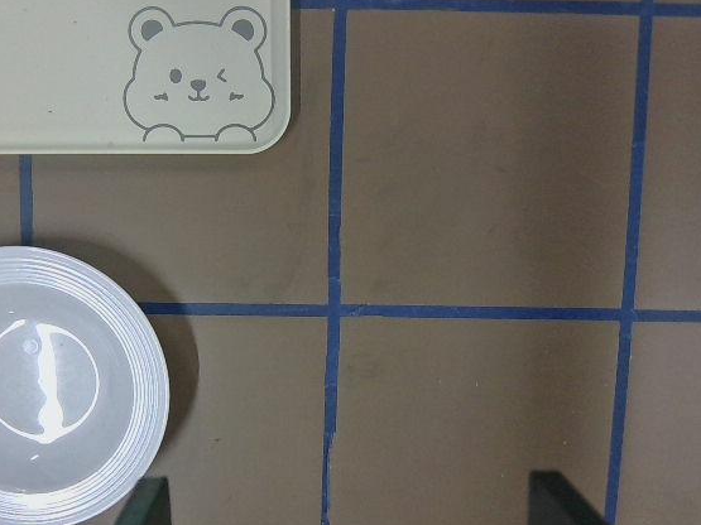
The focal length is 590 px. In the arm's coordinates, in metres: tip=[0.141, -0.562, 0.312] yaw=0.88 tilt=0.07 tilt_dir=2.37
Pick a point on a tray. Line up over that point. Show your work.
Tray: pixel (19, 61)
Going straight down, the gripper lands at: (316, 331)
Gap right in the image ≈ -0.225 m
Gap up in the image ≈ 0.215 m
Image right, in the arm's axes = (cos(yaw), sin(yaw)) = (cos(0.88), sin(0.88)) = (0.637, 0.771)
Image up, in the arm's axes = (-sin(yaw), cos(yaw)) = (-0.771, 0.637)
Move = gap right · image right + gap up · image up = -0.225 · (0.637, 0.771) + 0.215 · (-0.771, 0.637) = (-0.309, -0.037) m
New position = tip + move = (0.141, -0.562) + (-0.309, -0.037) = (-0.168, -0.599) m
Distance to move = √((-0.309)² + (-0.037)²) = 0.311 m
Lined up to begin with (within 0.02 m)? 0.311 ≥ 0.02, so no
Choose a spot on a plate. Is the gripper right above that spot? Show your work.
Plate: pixel (34, 391)
Going straight down, the gripper lands at: (316, 331)
Gap right in the image ≈ -0.230 m
Gap up in the image ≈ -0.045 m
Image right, in the arm's axes = (cos(yaw), sin(yaw)) = (cos(0.88), sin(0.88)) = (0.637, 0.771)
Image up, in the arm's axes = (-sin(yaw), cos(yaw)) = (-0.771, 0.637)
Move = gap right · image right + gap up · image up = -0.230 · (0.637, 0.771) + (-0.045) · (-0.771, 0.637) = (-0.112, -0.206) m
New position = tip + move = (0.141, -0.562) + (-0.112, -0.206) = (0.029, -0.768) m
Distance to move = √((-0.112)² + (-0.206)²) = 0.234 m
Lined up (within 0.02 m)? 0.234 ≥ 0.02, so no
